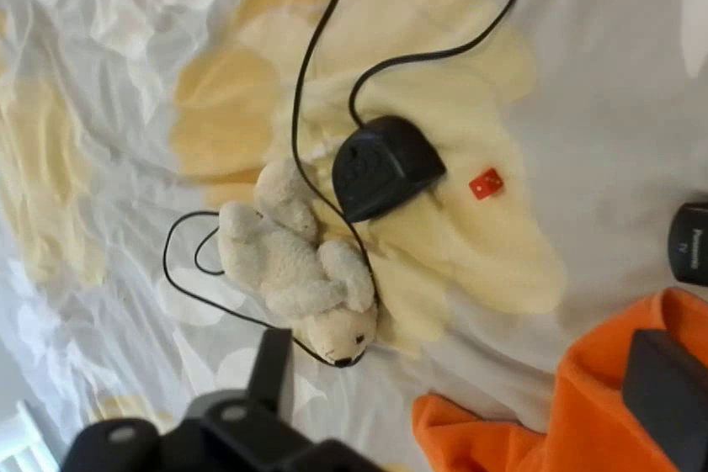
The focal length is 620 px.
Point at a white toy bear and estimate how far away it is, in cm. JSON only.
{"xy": [310, 279], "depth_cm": 51.5}
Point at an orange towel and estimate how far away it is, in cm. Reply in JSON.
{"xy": [593, 450], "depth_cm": 39.7}
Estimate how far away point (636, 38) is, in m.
0.350
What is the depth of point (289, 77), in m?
0.544
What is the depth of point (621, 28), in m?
0.353
